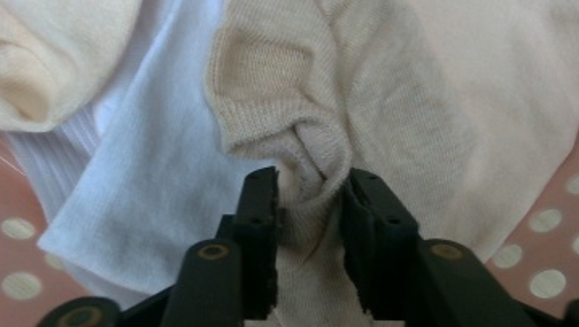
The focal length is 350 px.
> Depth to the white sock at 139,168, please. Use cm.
8.9 cm.
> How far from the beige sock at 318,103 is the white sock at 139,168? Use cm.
5.1 cm.
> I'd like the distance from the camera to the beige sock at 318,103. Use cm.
9.8 cm.
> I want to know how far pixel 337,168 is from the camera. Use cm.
9.3 cm.
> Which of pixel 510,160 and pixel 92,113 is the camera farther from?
Pixel 510,160.
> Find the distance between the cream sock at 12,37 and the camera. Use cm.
9.2 cm.
